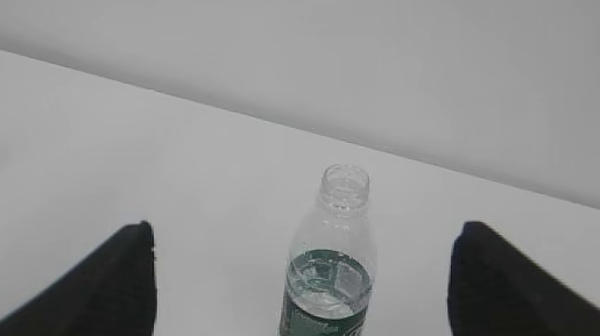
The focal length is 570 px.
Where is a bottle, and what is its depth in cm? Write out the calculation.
Location: (332, 249)
Endpoints: (288, 267), (373, 279)
Size in the image = √((373 − 288)² + (279 − 267)²) = 86 px
Real size ≈ 5.7 cm
Distance from the camera = focal length × real size / size in the image = 570 × 5.7 / 86 = 37.8 cm
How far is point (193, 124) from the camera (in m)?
0.663
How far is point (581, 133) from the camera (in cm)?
58.7
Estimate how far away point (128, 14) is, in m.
0.687
